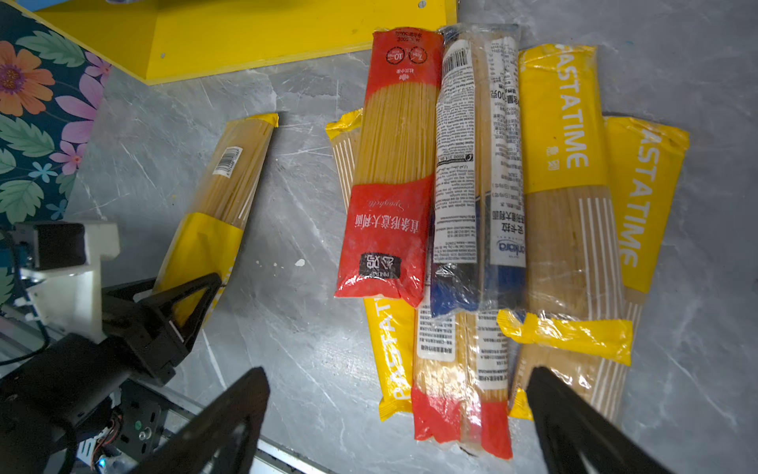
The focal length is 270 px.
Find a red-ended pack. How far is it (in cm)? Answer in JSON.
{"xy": [383, 260], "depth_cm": 23.4}
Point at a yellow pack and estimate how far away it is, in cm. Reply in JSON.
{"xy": [564, 162], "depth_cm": 22.8}
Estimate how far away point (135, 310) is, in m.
0.23
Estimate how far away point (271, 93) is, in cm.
37.9
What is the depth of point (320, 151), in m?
0.34
